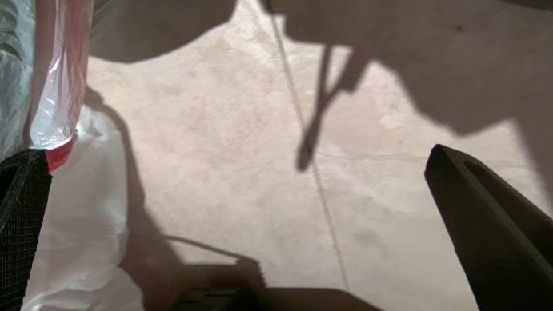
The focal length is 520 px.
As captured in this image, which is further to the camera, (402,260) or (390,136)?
(402,260)

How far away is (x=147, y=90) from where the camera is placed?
406mm

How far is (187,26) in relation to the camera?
373 mm

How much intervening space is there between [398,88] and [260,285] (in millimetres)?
236

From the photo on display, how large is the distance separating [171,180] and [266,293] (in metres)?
0.149

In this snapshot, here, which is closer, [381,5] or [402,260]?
[381,5]

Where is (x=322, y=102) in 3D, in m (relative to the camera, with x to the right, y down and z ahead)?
(0.031, -0.038, 0.384)

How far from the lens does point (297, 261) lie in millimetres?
470

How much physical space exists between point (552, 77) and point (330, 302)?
262 millimetres

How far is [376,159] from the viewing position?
0.399 m

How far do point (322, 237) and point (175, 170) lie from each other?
138 mm

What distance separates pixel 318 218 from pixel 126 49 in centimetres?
20.8

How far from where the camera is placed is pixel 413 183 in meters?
0.404

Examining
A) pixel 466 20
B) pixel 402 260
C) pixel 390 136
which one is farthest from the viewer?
pixel 402 260

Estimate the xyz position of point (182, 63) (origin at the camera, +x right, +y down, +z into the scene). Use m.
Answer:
(-0.073, -0.070, 0.389)

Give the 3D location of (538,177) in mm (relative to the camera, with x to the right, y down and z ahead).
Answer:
(177, 16, 381)

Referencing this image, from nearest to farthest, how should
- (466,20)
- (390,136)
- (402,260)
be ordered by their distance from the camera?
(466,20) < (390,136) < (402,260)

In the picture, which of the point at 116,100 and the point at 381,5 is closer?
the point at 381,5

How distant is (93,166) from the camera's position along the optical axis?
402 millimetres

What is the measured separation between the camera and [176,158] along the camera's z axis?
0.436 m

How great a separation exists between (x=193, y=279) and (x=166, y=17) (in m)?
0.269

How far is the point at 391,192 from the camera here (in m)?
0.411

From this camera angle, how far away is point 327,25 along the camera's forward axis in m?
0.355
